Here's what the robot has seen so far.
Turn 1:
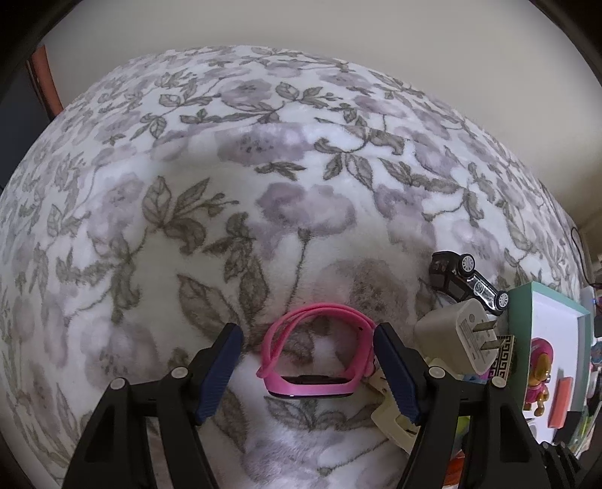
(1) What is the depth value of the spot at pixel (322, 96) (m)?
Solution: 0.211
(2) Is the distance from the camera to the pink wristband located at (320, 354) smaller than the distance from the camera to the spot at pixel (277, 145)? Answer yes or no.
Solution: yes
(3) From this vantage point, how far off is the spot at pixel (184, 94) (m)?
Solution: 0.197
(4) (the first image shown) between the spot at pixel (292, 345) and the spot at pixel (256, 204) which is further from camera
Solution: spot at pixel (256, 204)
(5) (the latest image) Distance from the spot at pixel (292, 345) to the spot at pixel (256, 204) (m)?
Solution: 0.093
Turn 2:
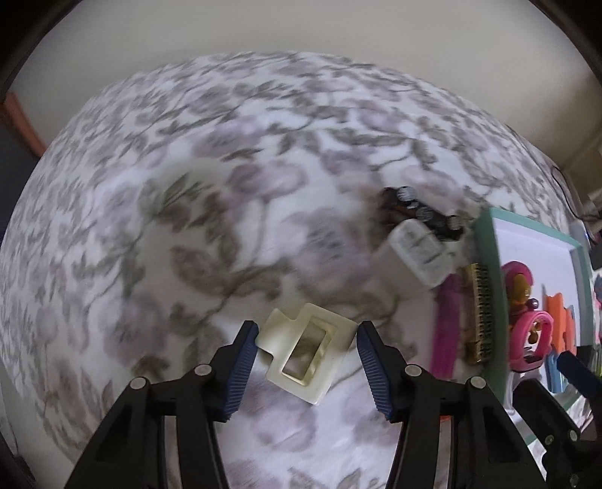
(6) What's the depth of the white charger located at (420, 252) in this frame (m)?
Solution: 0.124
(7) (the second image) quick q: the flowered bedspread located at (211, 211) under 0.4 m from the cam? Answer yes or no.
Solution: yes
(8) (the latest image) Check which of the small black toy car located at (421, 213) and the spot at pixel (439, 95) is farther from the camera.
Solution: spot at pixel (439, 95)
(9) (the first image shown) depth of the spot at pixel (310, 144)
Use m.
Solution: 0.174
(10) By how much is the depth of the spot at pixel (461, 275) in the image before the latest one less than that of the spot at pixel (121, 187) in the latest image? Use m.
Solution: 0.057
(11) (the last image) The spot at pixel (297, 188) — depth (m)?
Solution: 0.181
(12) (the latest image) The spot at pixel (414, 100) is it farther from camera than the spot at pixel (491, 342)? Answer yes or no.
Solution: yes
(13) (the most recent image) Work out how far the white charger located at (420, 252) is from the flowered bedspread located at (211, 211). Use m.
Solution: 0.154
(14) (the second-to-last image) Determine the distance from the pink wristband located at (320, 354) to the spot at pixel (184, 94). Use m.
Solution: 0.312
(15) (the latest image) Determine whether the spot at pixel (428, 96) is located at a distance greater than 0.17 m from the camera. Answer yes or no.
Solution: yes
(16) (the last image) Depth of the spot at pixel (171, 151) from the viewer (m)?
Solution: 0.182
